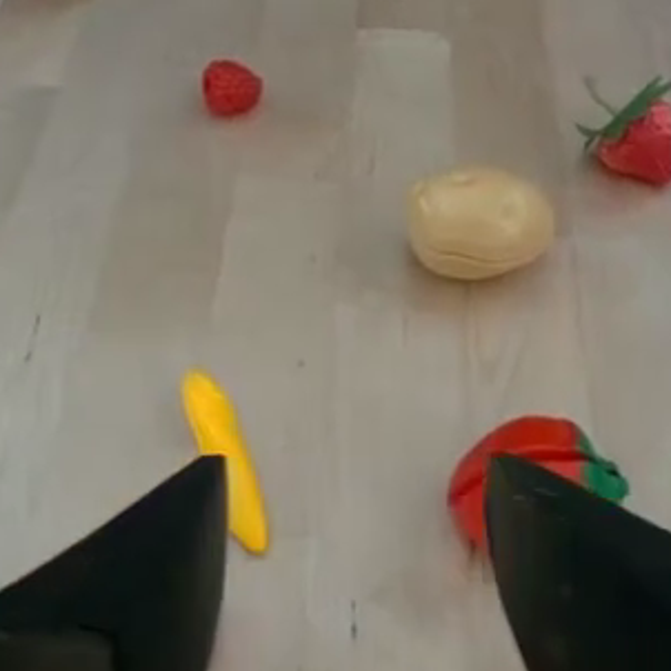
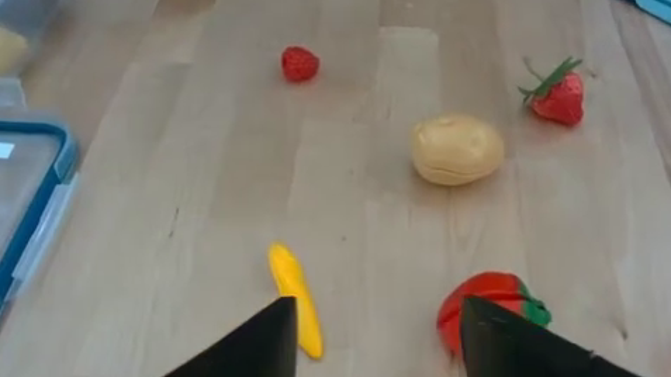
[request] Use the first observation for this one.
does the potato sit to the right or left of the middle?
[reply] Right.
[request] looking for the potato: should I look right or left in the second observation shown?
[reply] Right.
